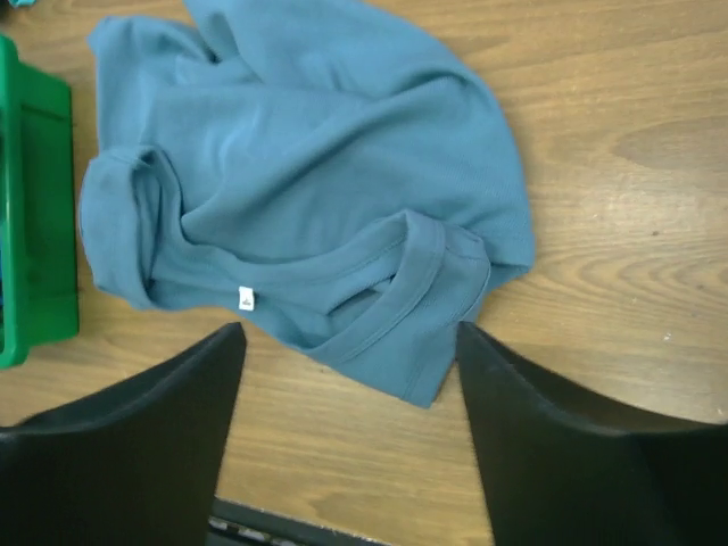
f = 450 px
Operator: how far ahead of the gripper tips is the bright blue garment at x=304, y=171 along its axis
Measure in metres. A rough figure will do. Leave out the unit.
Robot: 0.14
Operator: Would moving the gripper 0.08m in its pointing direction leave it still before the small white tag? Reply YES or NO.
Robot: YES
Operator: Horizontally speaking, is the bright blue garment at x=304, y=171 right of the tool tip? Reply YES or NO.
Robot: NO
